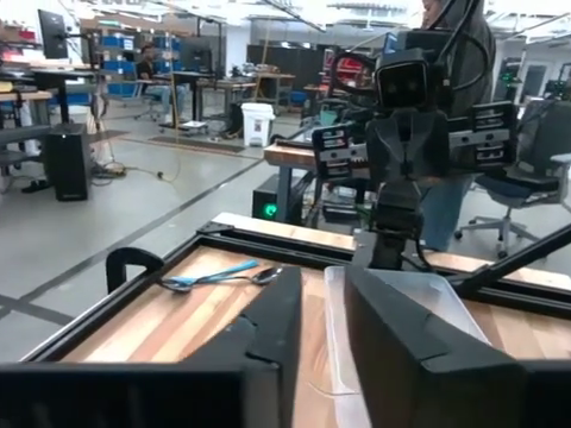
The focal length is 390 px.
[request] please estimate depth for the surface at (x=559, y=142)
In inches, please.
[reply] 103
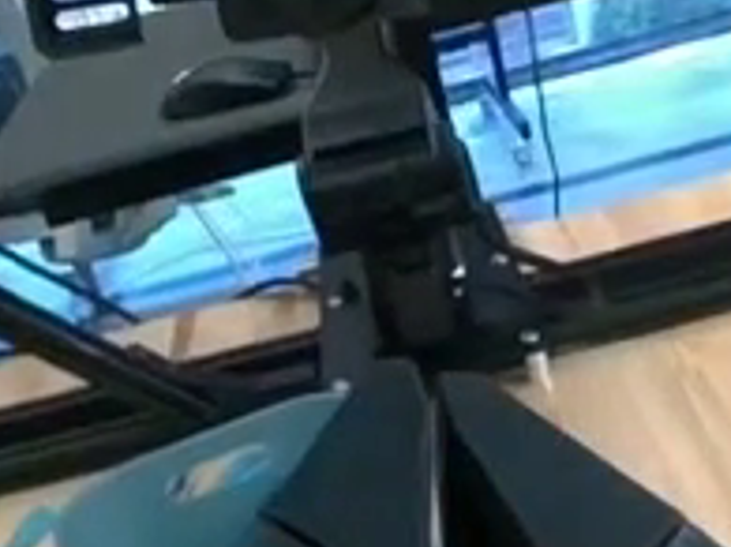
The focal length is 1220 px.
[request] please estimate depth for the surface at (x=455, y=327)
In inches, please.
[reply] 27
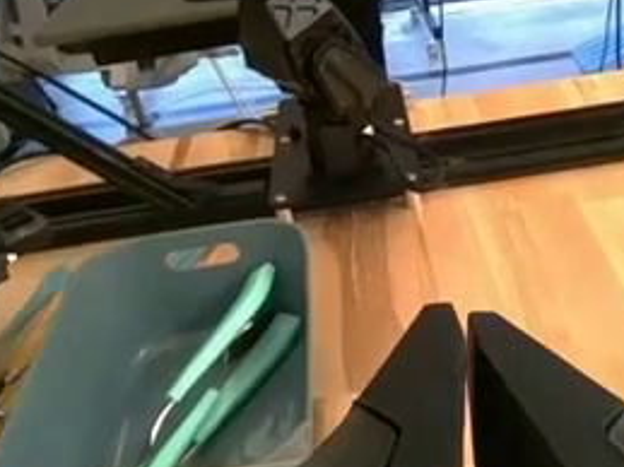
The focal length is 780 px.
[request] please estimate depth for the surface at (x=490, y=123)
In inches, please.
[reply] 28
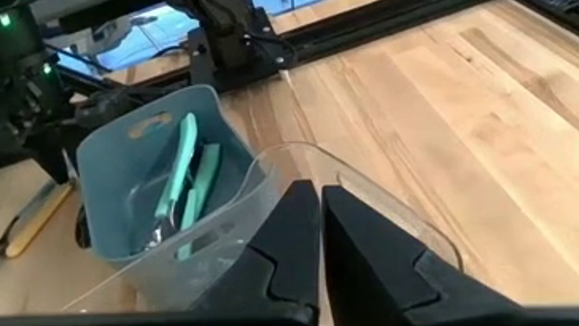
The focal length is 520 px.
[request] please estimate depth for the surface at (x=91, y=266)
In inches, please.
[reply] 19
